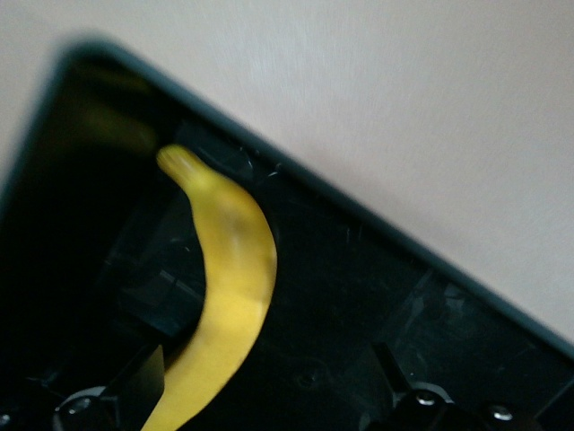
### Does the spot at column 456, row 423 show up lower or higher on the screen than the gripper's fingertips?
The spot at column 456, row 423 is lower in the 2D image.

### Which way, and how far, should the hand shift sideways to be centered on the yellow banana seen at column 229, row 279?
Approximately 21 mm to the left.

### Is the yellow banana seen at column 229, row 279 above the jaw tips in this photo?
Yes.

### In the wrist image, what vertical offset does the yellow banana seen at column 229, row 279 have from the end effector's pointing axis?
Just 29 mm up.

